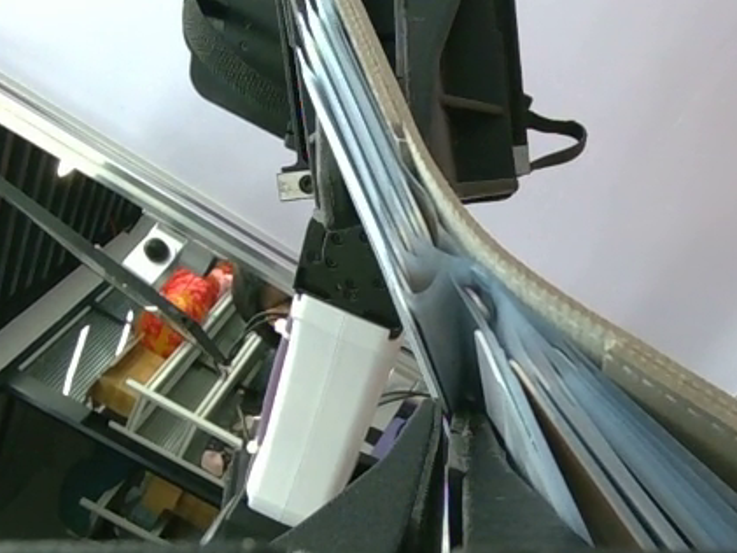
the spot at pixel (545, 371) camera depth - 0.114 m
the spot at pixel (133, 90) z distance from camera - 0.749 m
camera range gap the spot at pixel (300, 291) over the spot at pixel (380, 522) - 0.285 m
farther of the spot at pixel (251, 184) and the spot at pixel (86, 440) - the spot at pixel (86, 440)
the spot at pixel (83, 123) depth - 0.791 m
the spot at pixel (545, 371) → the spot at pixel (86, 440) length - 4.817 m
